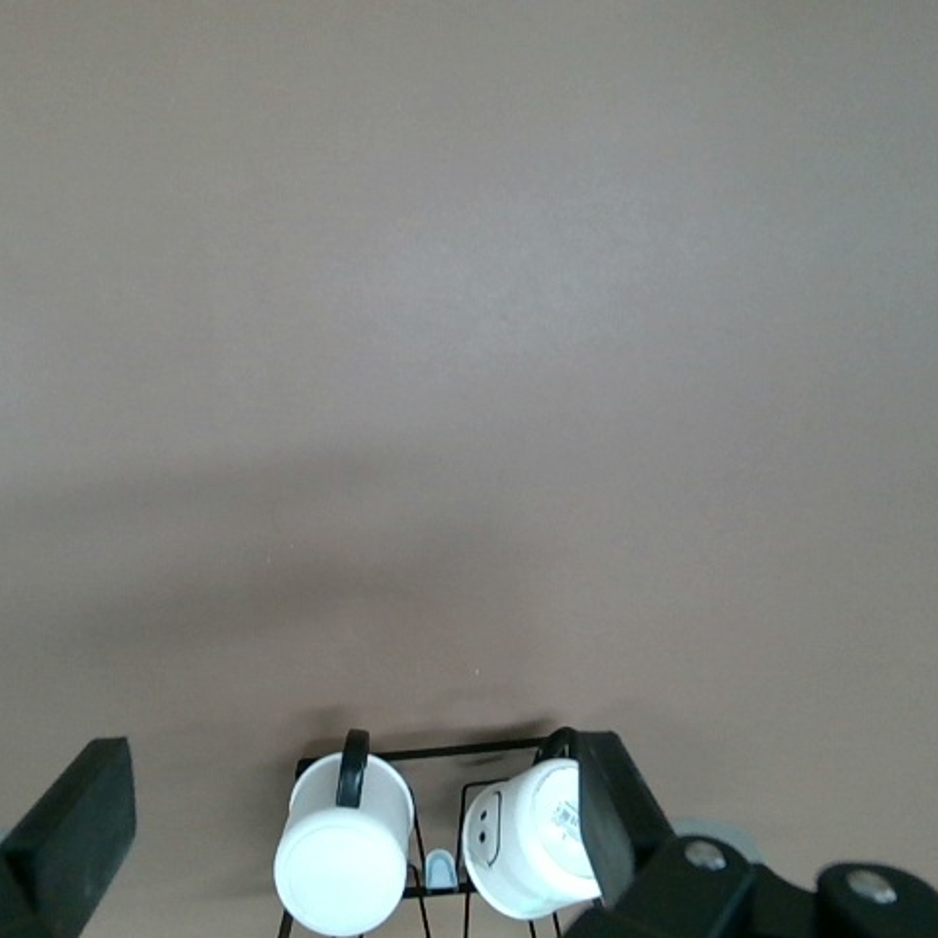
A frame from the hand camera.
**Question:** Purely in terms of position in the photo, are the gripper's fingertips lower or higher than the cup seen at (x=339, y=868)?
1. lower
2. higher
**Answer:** 2

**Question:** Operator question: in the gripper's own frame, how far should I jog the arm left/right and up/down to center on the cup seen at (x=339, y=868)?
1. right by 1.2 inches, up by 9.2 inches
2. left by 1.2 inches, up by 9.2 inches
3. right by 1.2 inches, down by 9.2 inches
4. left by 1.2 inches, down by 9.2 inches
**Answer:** 4

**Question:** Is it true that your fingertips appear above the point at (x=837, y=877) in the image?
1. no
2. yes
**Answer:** 2

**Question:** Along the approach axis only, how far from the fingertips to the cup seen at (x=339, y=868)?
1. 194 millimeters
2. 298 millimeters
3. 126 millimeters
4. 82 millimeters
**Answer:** 2

